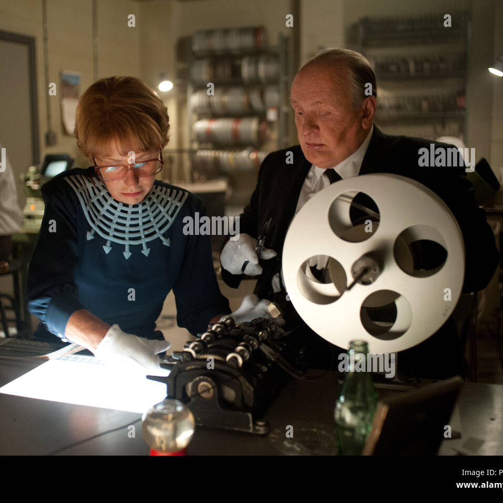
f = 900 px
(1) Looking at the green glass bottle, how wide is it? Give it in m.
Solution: 0.06 metres
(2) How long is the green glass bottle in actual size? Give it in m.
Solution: 0.18 metres
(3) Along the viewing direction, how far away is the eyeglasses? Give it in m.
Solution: 1.87 metres
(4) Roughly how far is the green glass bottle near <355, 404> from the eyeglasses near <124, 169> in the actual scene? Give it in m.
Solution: 0.75 metres
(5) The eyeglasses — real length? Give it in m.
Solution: 0.15 metres
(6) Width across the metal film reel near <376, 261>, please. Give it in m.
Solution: 0.31 metres
